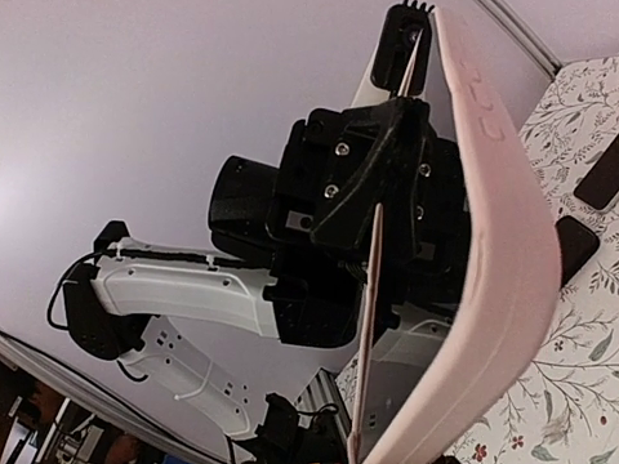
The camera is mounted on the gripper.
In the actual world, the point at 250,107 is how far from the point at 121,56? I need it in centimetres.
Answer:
Roughly 23.1 cm.
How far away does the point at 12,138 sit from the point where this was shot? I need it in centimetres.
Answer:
Looks like 62.0 cm.
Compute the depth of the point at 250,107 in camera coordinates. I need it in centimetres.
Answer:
It's 67.9 cm away.
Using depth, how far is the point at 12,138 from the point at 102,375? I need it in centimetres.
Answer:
Around 44.9 cm, point to point.
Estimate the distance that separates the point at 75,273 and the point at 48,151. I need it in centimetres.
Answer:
Roughly 39.0 cm.
